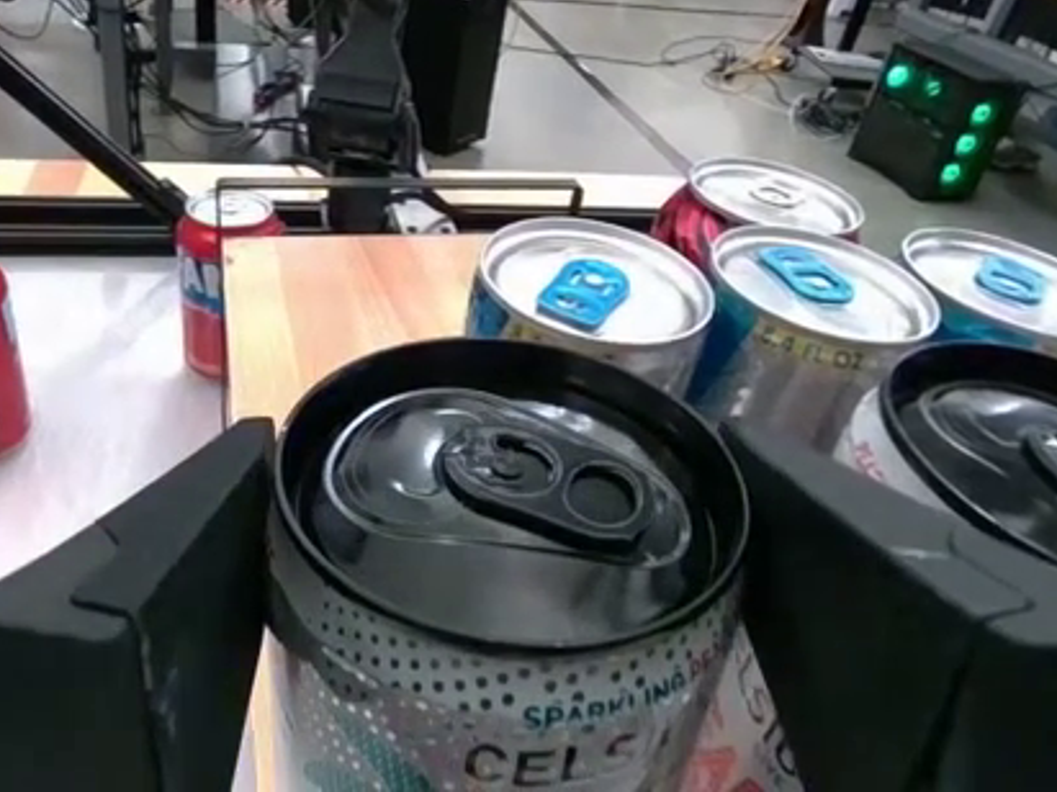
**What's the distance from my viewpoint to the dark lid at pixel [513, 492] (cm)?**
9.2

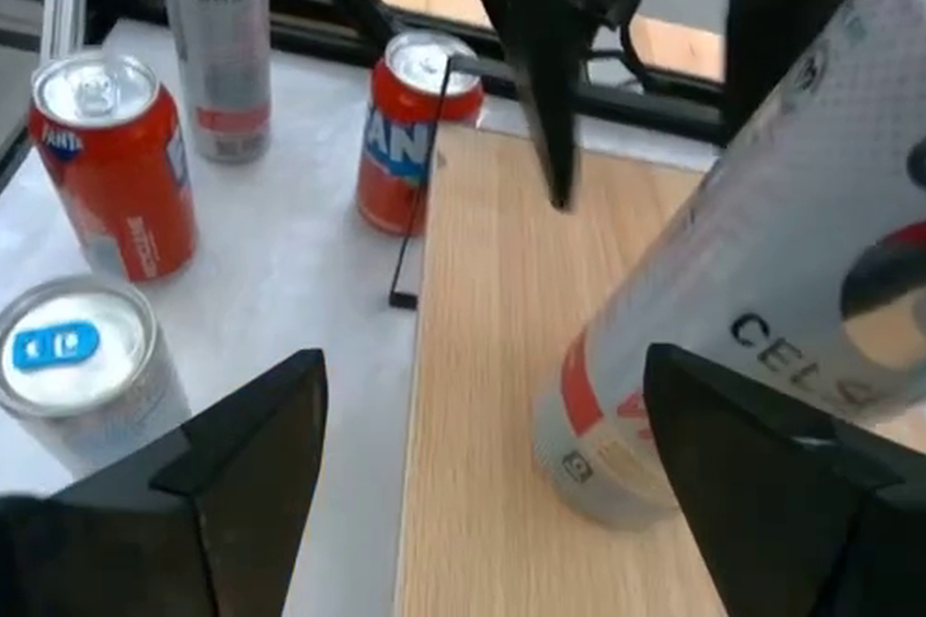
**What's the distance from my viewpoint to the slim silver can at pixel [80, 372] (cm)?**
19.0

